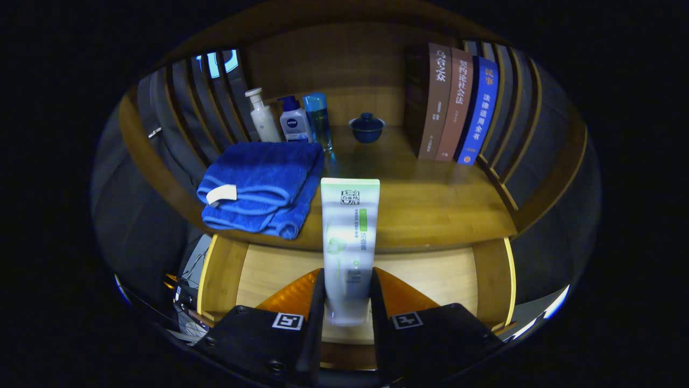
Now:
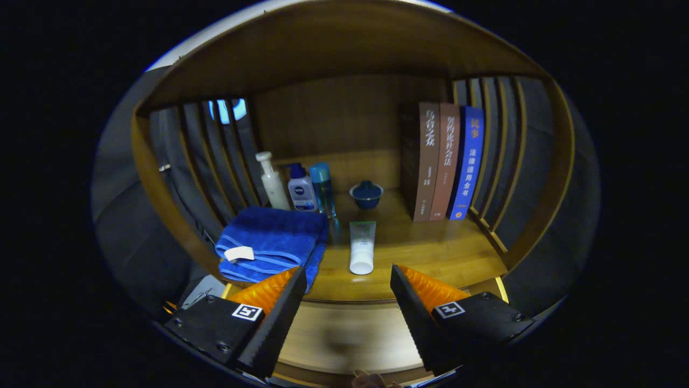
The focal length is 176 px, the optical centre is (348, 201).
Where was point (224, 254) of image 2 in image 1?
[206, 198]
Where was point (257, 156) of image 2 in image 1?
[246, 93]
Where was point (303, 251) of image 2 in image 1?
[292, 183]
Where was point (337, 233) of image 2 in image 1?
[333, 167]
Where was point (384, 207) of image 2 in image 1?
[386, 142]
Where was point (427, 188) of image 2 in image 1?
[436, 123]
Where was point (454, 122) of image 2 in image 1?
[467, 66]
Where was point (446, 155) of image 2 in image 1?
[458, 93]
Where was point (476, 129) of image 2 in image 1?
[490, 77]
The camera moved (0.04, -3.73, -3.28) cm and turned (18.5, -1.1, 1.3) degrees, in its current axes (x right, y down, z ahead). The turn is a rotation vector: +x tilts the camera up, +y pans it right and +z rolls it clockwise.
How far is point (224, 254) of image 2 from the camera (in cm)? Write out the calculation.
Match in image 1: (206, 198)
Lens distortion: too large to triangulate
Depth by eye ~ 22.2 cm
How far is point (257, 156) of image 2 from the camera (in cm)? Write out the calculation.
Match in image 1: (246, 93)
Lens distortion: too large to triangulate
Depth by eye ~ 31.5 cm
